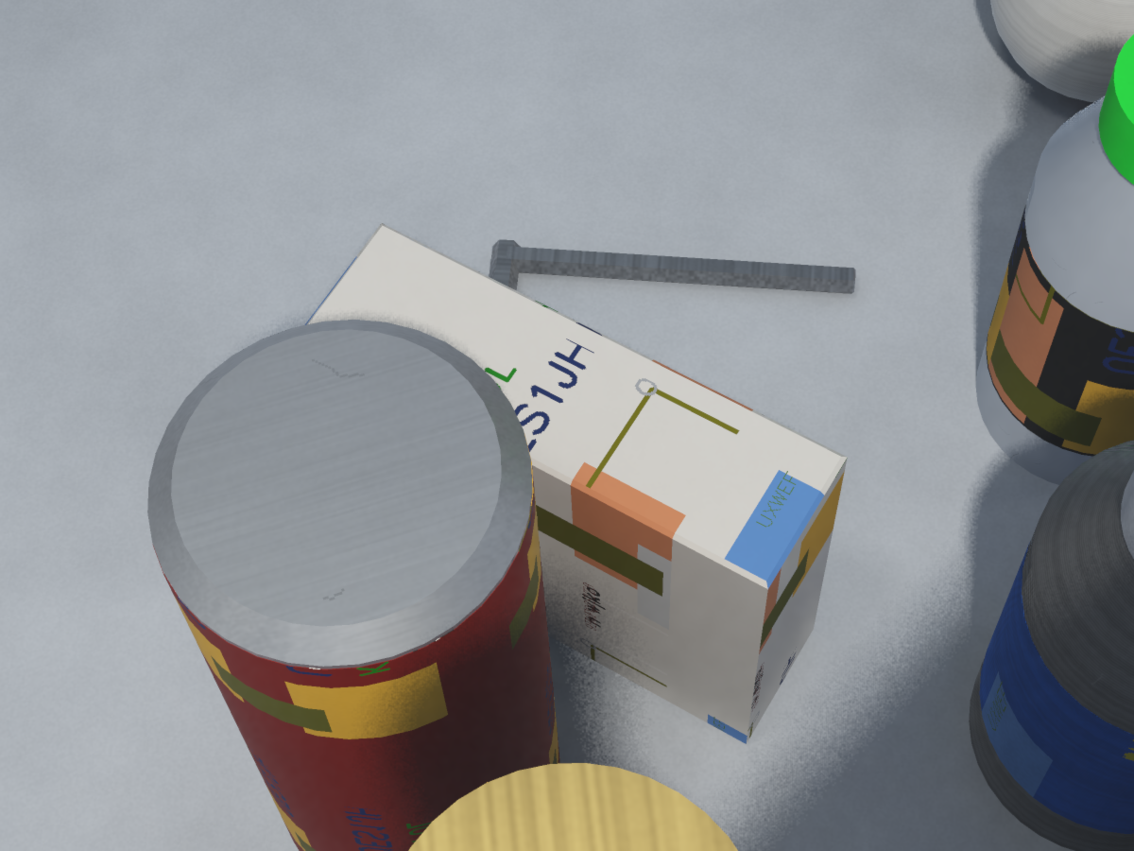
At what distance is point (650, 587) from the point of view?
368mm

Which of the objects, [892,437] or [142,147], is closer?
[892,437]

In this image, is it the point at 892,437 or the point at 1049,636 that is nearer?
the point at 1049,636

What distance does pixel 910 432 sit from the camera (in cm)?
43.8

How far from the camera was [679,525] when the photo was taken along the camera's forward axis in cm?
34.6

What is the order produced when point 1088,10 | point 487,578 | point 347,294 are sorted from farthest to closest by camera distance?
1. point 1088,10
2. point 347,294
3. point 487,578

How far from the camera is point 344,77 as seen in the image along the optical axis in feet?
1.59

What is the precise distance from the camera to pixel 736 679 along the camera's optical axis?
382mm

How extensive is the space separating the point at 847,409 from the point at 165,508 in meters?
0.19

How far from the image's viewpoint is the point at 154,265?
1.518 feet

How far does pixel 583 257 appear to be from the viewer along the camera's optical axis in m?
0.45

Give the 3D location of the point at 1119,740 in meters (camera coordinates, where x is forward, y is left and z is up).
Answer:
(0.346, -0.090, -0.051)

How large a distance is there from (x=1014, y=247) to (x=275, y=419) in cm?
16.8

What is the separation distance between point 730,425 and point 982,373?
100mm

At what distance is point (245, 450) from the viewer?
0.29 metres

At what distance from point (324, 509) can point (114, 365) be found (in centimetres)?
18.0

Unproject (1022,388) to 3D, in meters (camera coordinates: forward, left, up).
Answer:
(0.412, -0.089, 0.007)
